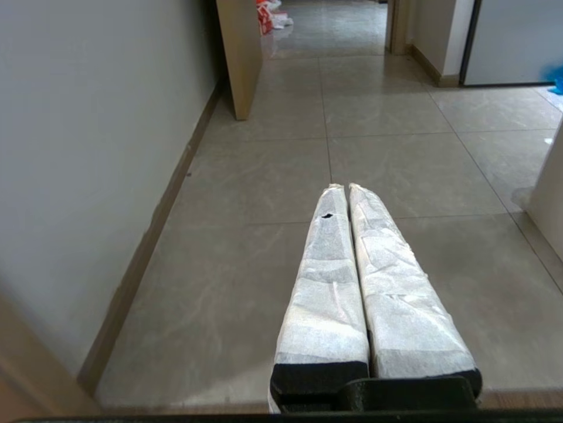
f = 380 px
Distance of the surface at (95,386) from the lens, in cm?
93.6

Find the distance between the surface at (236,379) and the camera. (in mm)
897

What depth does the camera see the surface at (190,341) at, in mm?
995

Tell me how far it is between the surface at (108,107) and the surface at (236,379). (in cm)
78.7

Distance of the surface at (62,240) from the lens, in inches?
33.9

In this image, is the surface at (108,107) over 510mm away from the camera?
yep

